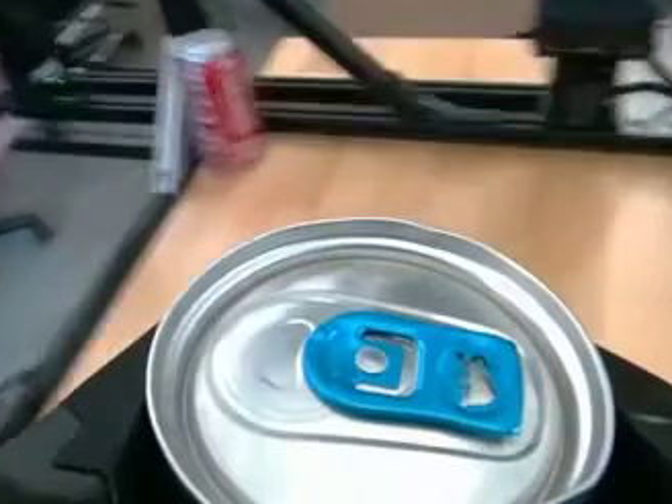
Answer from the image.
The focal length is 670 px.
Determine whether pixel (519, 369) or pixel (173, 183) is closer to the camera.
It's pixel (519, 369).
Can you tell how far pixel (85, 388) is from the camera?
Roughly 78 millimeters.
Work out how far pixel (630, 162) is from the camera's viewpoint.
603 millimeters, roughly.
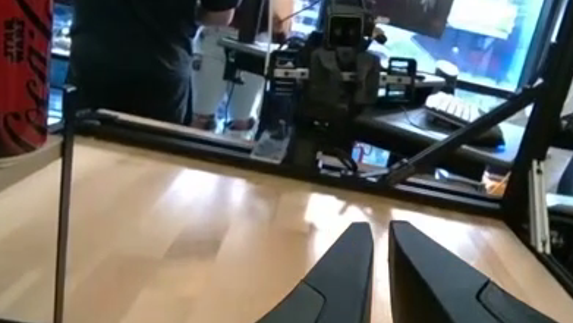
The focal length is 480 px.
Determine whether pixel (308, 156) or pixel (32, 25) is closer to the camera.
It's pixel (32, 25).
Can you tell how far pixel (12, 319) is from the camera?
Roughly 360 millimeters.
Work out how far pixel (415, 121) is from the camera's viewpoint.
1097 millimeters, roughly.
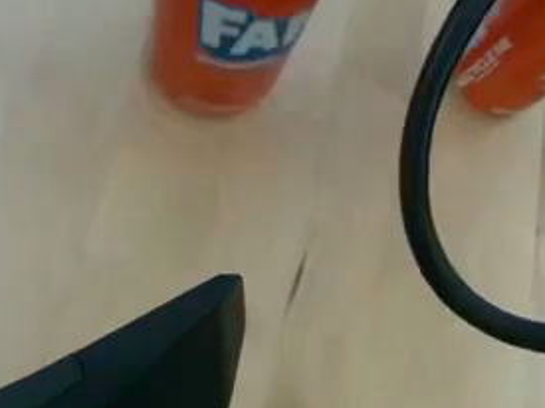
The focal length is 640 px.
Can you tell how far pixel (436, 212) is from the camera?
Roughly 351 millimeters.
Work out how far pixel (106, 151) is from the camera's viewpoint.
313 millimeters, roughly.
